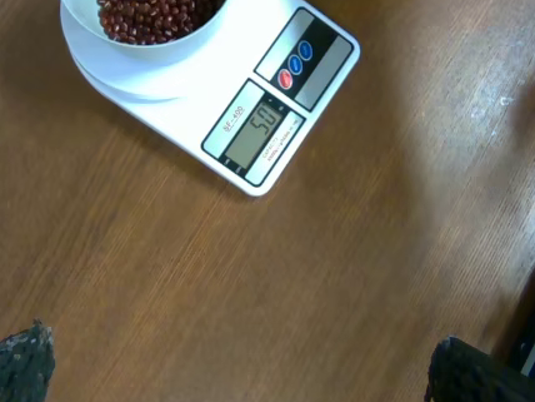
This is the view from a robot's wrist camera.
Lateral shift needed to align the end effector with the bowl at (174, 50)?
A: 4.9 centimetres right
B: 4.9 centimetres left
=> B: 4.9 centimetres left
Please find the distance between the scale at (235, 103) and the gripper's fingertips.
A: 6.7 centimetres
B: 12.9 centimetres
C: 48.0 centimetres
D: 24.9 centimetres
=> D: 24.9 centimetres
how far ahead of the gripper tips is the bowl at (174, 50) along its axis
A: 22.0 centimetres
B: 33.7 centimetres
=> A: 22.0 centimetres
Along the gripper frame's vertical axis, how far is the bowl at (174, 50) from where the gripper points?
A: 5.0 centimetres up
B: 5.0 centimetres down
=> A: 5.0 centimetres up
